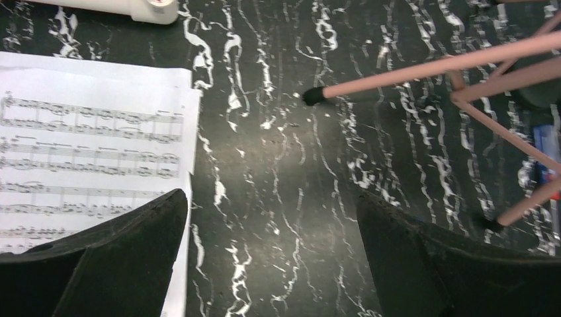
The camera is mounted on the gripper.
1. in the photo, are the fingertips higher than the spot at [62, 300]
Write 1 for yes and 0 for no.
1.
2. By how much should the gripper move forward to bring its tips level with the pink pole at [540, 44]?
Approx. 13.2 centimeters.
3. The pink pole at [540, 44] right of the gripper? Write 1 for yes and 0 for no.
1
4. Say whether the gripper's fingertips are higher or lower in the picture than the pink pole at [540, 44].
Lower.
